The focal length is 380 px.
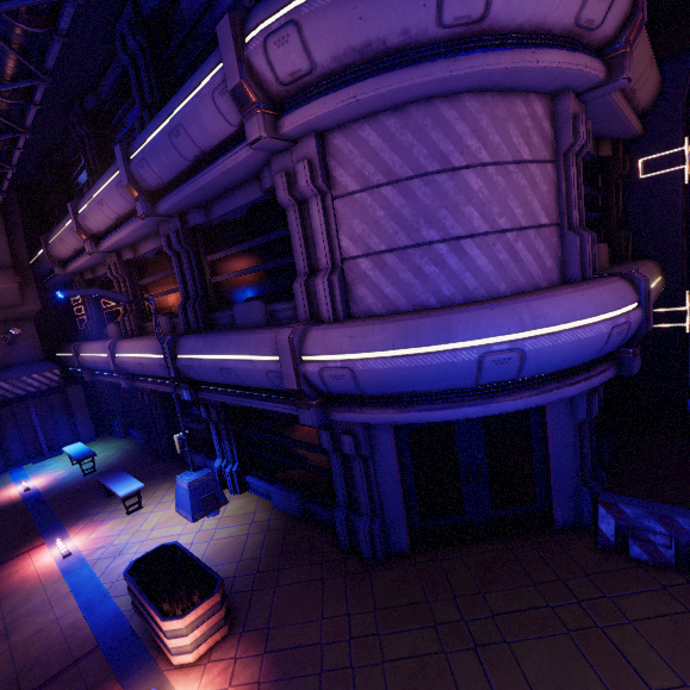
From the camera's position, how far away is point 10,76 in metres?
7.13

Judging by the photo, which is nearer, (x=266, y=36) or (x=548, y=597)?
(x=266, y=36)

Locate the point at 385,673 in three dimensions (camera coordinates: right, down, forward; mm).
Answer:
(554, 4516, 5156)

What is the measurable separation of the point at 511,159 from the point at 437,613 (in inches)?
283

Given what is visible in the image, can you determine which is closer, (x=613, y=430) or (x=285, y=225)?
(x=285, y=225)

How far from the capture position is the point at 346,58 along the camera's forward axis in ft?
17.0

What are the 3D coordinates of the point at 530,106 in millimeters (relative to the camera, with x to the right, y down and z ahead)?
(2876, -3689, 6059)

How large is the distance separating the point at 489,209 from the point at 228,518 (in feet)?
29.6

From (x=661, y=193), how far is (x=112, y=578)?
15622 millimetres

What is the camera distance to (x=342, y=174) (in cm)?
619

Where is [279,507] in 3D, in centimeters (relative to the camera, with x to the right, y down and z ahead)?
(-166, 409, 950)

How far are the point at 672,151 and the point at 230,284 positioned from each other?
36.7 ft

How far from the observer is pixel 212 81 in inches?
242

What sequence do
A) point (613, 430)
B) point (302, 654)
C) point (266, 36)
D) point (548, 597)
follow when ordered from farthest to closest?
point (613, 430), point (548, 597), point (302, 654), point (266, 36)

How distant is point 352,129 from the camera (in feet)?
19.6

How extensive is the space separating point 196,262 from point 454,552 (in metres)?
8.85

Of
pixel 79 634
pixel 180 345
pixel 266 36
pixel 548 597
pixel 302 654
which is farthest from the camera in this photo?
pixel 180 345

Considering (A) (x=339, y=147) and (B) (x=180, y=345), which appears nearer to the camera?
(A) (x=339, y=147)

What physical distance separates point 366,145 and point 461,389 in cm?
399

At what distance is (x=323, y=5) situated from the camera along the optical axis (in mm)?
4842

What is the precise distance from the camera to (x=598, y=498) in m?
6.81

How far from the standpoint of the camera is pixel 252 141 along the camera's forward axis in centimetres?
600

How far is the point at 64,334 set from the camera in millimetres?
20098
